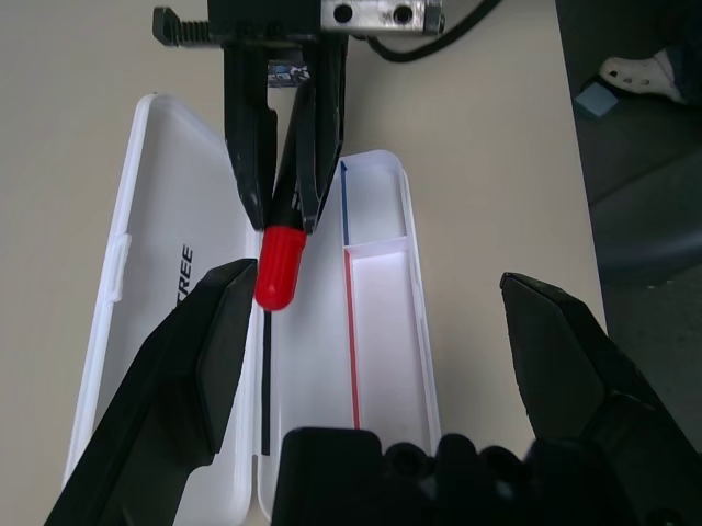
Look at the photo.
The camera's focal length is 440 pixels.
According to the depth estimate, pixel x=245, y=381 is 21.8 cm from the camera.
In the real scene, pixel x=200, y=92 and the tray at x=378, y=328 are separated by 24.4 cm, point to point.
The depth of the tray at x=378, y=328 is 22.4 cm.
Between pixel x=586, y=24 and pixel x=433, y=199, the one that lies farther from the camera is pixel x=586, y=24.
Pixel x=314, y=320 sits 23.4 cm from the camera.
